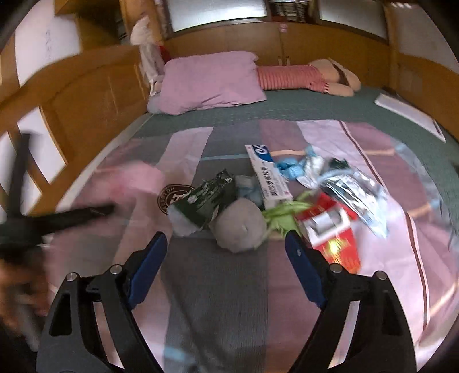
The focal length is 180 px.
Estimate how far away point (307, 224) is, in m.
0.185
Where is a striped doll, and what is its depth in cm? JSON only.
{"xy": [303, 76], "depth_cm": 77.4}
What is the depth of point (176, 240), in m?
0.269
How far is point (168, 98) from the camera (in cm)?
71.8
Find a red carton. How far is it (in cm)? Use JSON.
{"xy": [332, 229], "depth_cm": 17.4}
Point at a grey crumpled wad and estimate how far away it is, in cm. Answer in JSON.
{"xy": [239, 226], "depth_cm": 20.5}
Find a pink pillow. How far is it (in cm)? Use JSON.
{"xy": [212, 81], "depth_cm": 71.2}
